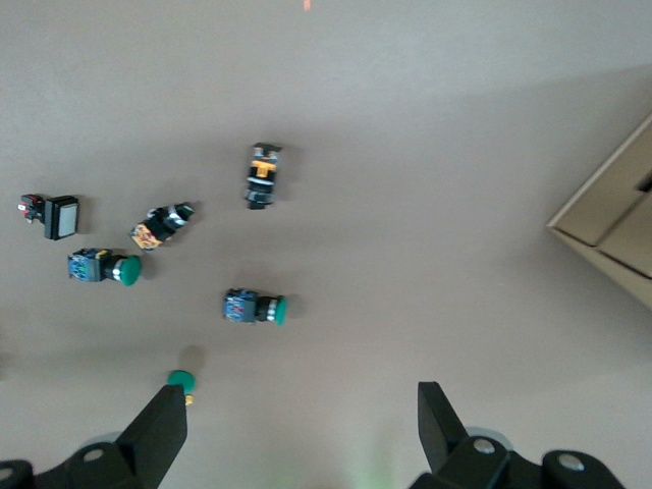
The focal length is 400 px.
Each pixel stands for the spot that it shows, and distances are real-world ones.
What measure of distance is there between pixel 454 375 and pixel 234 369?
323mm

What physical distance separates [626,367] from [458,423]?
61.2cm

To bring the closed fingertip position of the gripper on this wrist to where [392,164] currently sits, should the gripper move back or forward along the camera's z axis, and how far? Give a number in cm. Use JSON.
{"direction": "forward", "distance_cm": 31.0}

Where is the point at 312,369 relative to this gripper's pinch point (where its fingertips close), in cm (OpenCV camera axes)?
(-1.3, 12.0, 41.2)

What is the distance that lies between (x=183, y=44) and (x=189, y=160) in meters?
0.127

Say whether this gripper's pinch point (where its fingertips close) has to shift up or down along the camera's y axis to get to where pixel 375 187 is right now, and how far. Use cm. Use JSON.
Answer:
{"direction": "up", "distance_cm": 13.1}

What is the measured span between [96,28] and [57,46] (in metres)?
0.050

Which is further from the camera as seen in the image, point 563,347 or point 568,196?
point 563,347

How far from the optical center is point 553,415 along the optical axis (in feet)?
1.968

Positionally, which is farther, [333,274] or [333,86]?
[333,274]

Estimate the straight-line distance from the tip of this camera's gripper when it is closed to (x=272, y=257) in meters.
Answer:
0.361

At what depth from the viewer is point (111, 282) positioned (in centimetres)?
53.1

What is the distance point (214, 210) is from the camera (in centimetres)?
49.5

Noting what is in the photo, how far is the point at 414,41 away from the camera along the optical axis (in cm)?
42.9

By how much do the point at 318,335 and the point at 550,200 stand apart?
1.148 feet

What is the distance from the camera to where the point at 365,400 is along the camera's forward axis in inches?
23.39

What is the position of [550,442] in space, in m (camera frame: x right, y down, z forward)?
(0.352, 0.311, 0.618)

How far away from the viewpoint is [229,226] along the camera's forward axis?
0.502 meters

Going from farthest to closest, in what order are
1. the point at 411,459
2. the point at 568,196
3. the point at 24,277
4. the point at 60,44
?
1. the point at 411,459
2. the point at 24,277
3. the point at 568,196
4. the point at 60,44

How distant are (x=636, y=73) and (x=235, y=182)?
474 mm

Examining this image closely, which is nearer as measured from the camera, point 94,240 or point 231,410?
point 94,240

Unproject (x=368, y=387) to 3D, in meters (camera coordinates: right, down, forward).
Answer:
(0.059, 0.211, 0.585)

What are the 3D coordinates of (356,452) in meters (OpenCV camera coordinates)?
(0.044, 0.332, 0.629)

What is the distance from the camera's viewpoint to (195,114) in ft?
1.497

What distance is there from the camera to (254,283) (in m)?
0.529

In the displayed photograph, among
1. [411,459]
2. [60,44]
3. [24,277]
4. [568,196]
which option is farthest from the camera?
[411,459]

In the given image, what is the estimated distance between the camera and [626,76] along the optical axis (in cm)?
43.8
